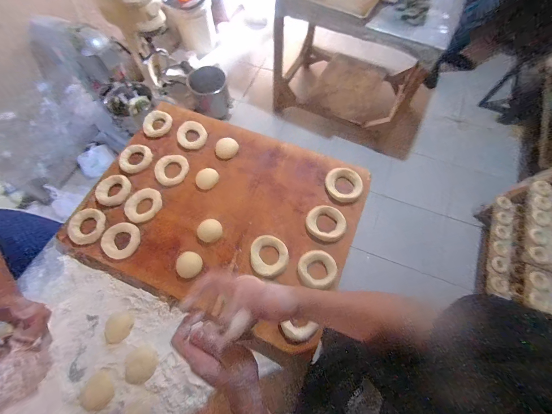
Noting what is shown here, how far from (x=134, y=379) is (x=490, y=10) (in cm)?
279.9

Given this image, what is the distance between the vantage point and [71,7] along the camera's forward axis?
1395 mm

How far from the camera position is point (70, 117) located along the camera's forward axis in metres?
1.61

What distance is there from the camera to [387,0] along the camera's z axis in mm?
1176

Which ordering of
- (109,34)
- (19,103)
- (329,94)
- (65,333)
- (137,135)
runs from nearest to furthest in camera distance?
1. (65,333)
2. (137,135)
3. (19,103)
4. (109,34)
5. (329,94)

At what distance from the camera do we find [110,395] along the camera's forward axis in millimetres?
462

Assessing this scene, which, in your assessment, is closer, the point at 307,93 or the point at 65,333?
the point at 65,333

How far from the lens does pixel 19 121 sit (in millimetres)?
1409

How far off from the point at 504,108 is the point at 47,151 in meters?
3.32

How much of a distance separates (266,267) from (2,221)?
2.178 ft

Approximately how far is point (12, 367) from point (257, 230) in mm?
553

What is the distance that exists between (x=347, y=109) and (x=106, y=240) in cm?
192.8

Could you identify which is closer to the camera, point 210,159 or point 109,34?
point 210,159

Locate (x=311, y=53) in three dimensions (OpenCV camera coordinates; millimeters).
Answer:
(302, -1289, 2100)

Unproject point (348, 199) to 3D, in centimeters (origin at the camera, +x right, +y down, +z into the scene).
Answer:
(16.4, -1.7, 56.6)

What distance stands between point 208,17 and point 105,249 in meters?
2.28

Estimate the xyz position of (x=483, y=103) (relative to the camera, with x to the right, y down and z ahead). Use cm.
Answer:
(174.0, -86.8, 209.9)

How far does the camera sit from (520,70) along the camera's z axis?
176.1 cm

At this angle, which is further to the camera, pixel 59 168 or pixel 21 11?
pixel 59 168

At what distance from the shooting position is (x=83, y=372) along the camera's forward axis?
48.9 cm

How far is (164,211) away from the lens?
1.912 feet

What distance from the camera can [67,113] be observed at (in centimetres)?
158.8

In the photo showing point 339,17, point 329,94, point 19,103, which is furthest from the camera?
point 329,94
